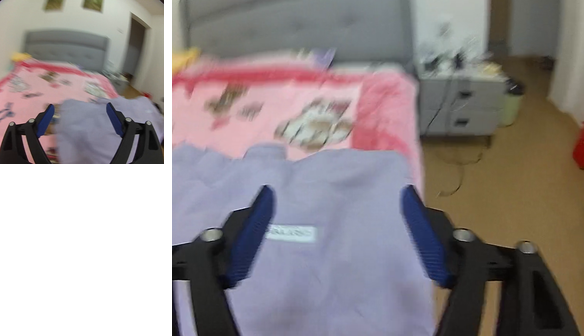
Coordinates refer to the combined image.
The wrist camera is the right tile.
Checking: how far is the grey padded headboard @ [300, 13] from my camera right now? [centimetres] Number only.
98.6
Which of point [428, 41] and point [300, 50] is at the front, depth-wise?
point [300, 50]
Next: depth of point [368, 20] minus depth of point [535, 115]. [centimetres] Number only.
-58.4
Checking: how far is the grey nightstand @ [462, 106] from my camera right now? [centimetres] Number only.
107.9
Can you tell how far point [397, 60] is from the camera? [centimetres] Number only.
109.5
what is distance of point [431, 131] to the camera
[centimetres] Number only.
120.4
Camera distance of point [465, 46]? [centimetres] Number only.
123.0
